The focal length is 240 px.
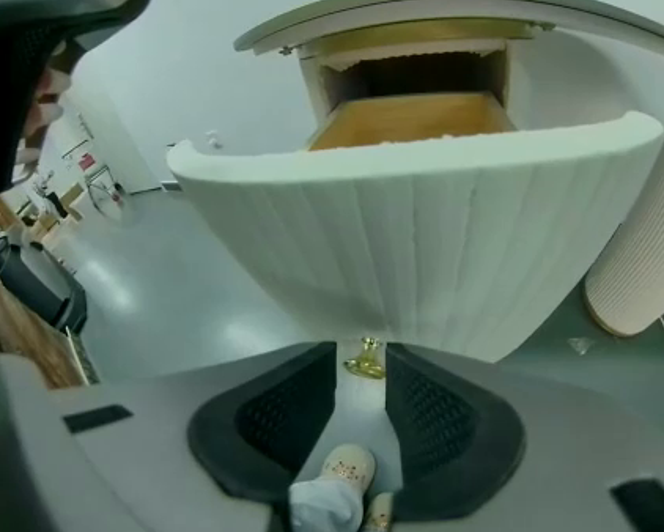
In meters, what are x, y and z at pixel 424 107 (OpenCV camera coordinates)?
(0.131, -0.229, 0.282)

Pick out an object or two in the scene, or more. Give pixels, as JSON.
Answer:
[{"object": "small brass knob", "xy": [365, 356]}]

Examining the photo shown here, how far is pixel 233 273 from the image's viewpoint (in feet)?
3.85

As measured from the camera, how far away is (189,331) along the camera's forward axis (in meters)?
1.03

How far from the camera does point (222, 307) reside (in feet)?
3.49

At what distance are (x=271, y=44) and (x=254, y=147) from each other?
1098 millimetres

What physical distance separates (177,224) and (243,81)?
3.797 ft

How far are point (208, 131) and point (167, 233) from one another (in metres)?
0.79

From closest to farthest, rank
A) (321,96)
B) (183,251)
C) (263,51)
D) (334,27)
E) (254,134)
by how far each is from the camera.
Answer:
(334,27) → (263,51) → (321,96) → (254,134) → (183,251)

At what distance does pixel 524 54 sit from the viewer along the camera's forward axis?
0.518 ft

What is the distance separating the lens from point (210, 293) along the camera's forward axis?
1128 mm

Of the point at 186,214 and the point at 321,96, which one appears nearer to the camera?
the point at 321,96

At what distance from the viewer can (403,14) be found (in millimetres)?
116

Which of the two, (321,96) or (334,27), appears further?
(321,96)

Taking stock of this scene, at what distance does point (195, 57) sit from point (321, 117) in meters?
1.11

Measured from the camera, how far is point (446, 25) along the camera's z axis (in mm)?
152

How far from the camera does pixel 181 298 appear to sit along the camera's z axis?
115.4 centimetres

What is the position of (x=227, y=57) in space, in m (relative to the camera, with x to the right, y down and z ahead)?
(-0.492, -0.885, 0.773)
